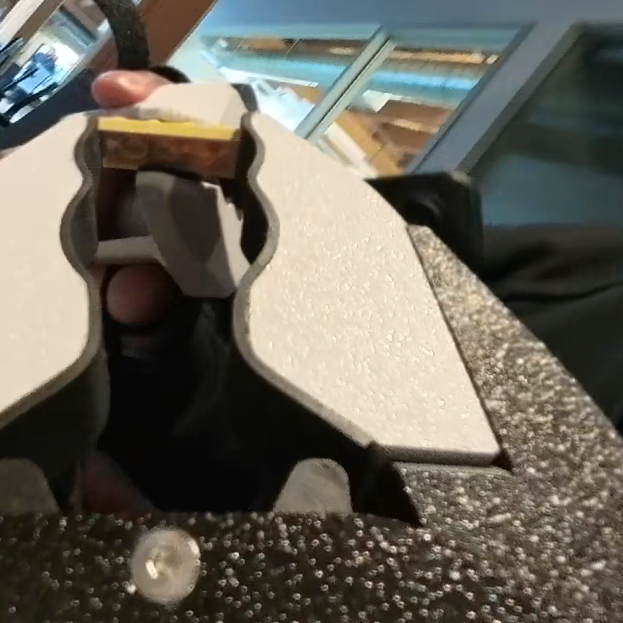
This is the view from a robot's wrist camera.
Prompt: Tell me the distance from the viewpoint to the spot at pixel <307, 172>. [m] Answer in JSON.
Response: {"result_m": 0.105}

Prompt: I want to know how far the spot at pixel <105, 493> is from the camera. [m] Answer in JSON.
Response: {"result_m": 0.300}

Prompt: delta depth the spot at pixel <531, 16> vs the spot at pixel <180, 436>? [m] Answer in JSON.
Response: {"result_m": 2.158}

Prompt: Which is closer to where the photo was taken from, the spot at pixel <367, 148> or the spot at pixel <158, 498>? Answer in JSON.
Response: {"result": "spot at pixel <158, 498>"}

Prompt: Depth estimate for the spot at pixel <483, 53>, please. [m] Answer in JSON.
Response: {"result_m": 2.757}

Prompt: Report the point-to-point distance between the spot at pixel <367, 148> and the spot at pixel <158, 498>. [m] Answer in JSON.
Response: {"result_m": 3.120}

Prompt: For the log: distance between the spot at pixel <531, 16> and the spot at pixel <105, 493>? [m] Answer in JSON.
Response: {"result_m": 2.773}

